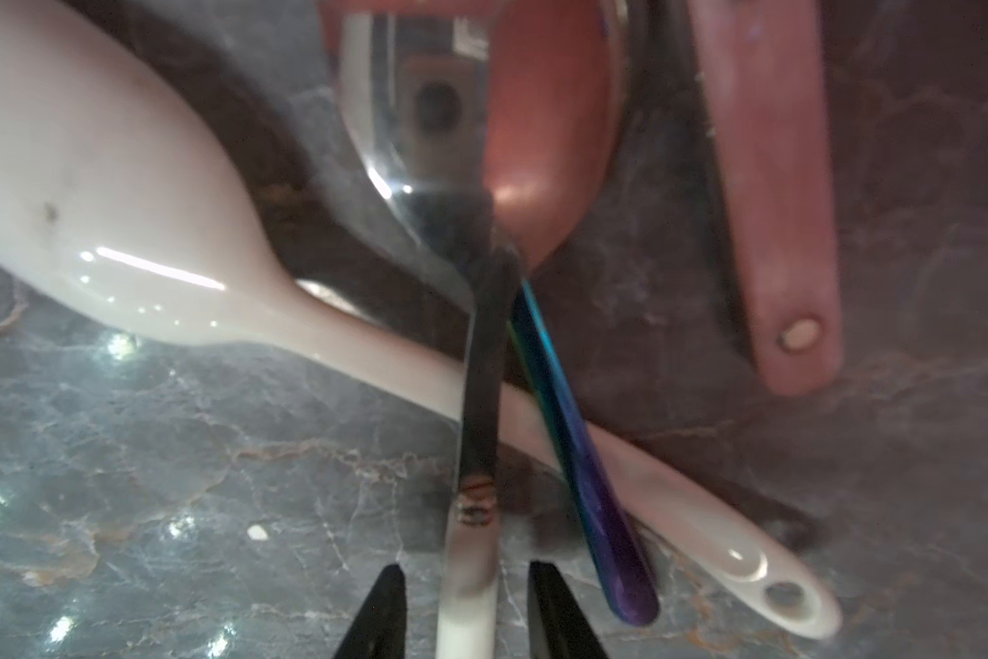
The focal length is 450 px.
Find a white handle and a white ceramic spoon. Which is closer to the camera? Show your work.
White handle: at (467, 593), depth ≈ 9.3 cm
White ceramic spoon: at (26, 128), depth ≈ 5.2 cm
Compare the depths: 5.2 < 9.3
Closer to the camera: white ceramic spoon
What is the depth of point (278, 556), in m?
0.110
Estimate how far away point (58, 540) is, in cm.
11.0
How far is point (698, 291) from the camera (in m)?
0.073
